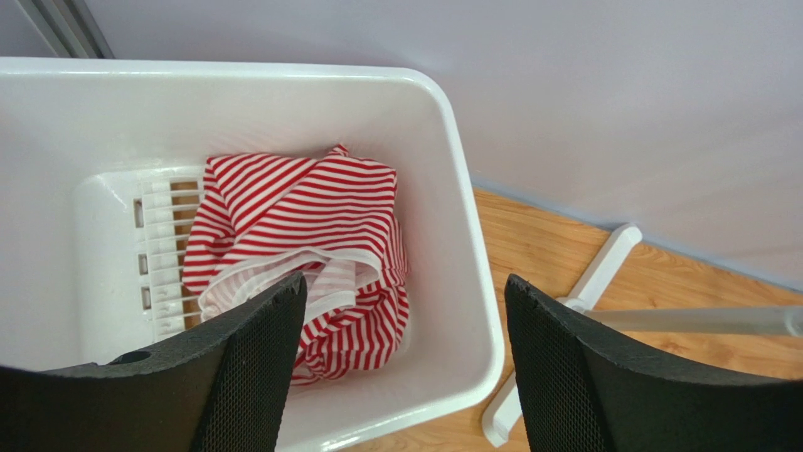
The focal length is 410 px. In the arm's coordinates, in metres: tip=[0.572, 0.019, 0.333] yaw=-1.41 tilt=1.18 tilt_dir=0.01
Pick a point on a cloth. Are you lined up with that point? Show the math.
Cloth: at (293, 215)
Where the gripper would land if lowered straight down: (320, 316)
Offset right in the picture ≈ -0.027 m
Offset up in the picture ≈ 0.094 m
Picture right, in the arm's axes = (cos(yaw), sin(yaw)) = (cos(-1.41), sin(-1.41)) = (0.160, -0.987)
Picture up, in the arm's axes = (-sin(yaw), cos(yaw)) = (0.987, 0.160)
Move = offset right × picture right + offset up × picture up = -0.027 × (0.160, -0.987) + 0.094 × (0.987, 0.160) = (0.088, 0.042) m
Goal = tip + move = (0.572, 0.019) + (0.088, 0.042) = (0.660, 0.061) m
Distance to move = √(0.088² + 0.042²) = 0.098 m
Lined up (within 0.02 m)? 0.098 ≥ 0.02, so no
